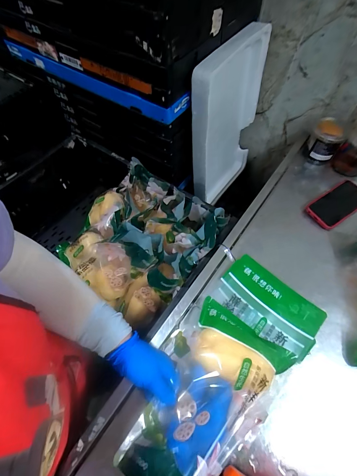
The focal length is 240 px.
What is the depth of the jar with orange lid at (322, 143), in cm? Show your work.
Opposite edges: (336, 120), (310, 161)
Real size: about 13.6 cm
Size in pixels = sqrt((336 - 310)^2 + (161 - 120)^2) = 49 px
Distance from the camera = focal length * real size / size in pixels = 240 * 13.6 / 49 = 66.6 cm
